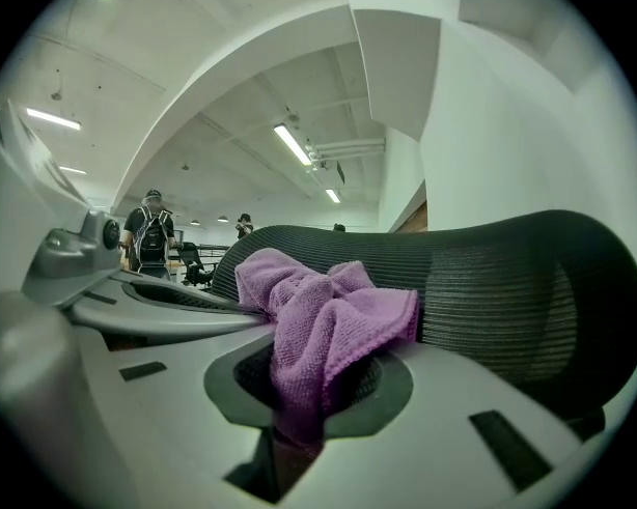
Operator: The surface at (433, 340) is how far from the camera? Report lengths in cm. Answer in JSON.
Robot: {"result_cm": 9.3}
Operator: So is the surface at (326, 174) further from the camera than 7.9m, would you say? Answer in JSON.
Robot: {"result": false}
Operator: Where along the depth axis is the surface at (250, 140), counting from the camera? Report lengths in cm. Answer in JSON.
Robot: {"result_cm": 257.7}
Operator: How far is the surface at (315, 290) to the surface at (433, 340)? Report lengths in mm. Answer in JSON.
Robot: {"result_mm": 97}
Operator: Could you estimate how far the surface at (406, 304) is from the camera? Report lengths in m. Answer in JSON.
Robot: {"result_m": 0.074}
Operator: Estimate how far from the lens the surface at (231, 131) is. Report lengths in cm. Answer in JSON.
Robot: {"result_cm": 224.2}
